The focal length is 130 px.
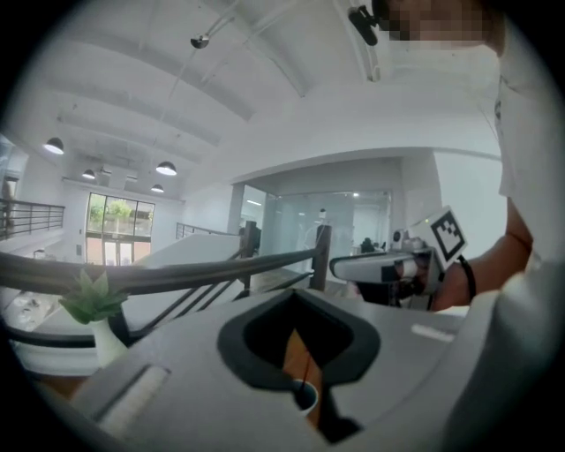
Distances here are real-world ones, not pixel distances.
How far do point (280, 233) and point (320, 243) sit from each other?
3125mm

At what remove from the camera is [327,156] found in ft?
5.407

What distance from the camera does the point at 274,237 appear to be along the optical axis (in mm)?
4740

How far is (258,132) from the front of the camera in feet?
8.246

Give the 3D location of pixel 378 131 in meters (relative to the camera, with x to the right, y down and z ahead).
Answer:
(1.083, -1.104, 1.256)

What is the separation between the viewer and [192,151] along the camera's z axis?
12.576ft

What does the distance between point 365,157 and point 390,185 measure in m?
2.053

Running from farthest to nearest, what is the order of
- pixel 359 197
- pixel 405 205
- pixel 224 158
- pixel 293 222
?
1. pixel 293 222
2. pixel 359 197
3. pixel 224 158
4. pixel 405 205

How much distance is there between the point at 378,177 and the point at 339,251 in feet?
7.288

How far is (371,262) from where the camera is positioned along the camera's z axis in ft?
0.494

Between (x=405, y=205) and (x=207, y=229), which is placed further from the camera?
(x=207, y=229)

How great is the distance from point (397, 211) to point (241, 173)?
3705 millimetres

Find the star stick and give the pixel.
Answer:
(307, 370)

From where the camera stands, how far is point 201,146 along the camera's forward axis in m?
3.655

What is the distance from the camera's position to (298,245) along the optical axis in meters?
4.190

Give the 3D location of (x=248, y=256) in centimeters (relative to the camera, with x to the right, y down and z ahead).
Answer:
(-76.7, 64.3, 239.4)

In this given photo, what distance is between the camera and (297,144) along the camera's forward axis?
1.905 meters

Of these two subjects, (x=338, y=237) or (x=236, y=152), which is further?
(x=338, y=237)
